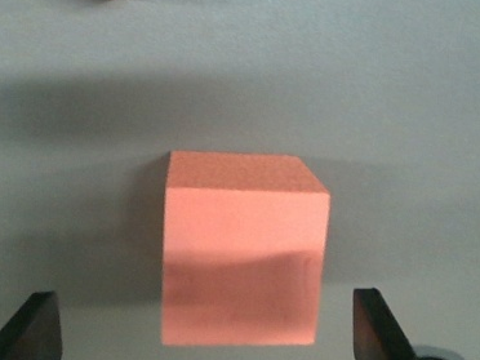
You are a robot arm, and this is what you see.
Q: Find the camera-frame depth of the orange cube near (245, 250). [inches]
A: Approximately 7 in.
